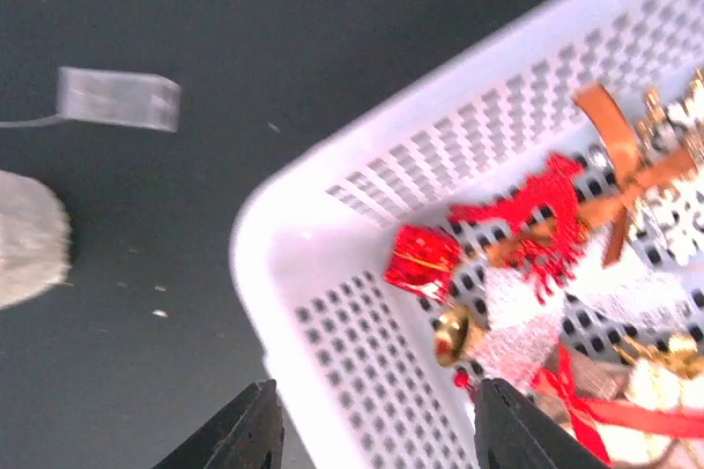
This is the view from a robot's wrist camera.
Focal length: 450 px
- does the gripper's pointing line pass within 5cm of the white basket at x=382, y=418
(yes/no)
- no
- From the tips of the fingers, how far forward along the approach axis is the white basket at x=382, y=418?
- ~8cm
